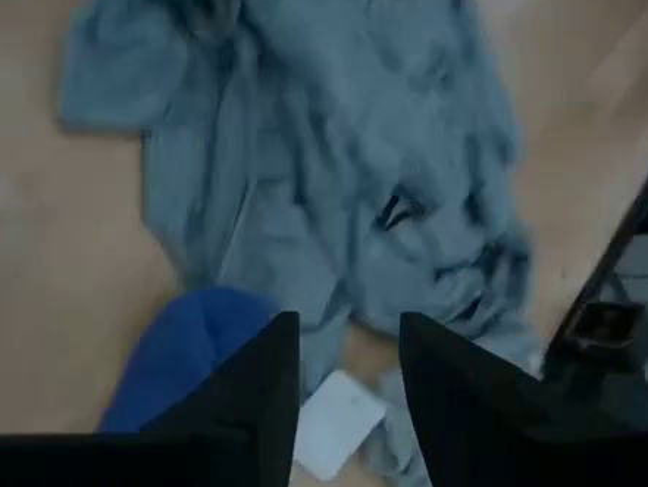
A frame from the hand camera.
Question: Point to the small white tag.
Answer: <334, 424>

